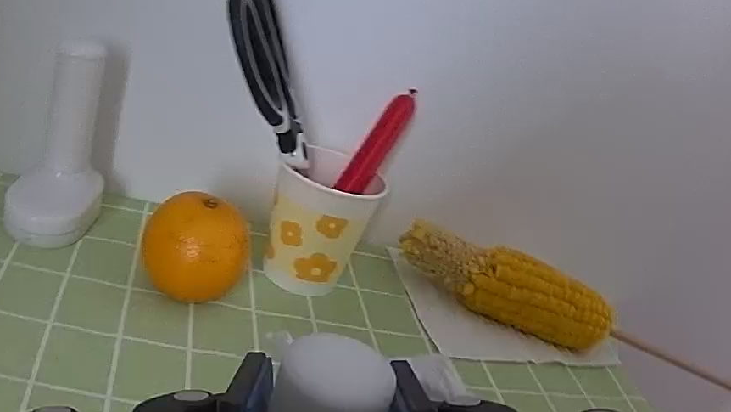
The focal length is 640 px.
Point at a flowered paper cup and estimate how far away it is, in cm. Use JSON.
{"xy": [318, 223], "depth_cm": 39.3}
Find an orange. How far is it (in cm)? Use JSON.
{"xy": [195, 239], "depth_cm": 35.0}
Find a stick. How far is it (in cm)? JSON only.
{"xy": [652, 350], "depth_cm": 61.0}
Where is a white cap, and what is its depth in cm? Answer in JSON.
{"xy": [332, 389], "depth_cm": 12.0}
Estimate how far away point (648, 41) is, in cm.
45.3
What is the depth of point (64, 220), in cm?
37.8
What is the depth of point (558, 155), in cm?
49.2
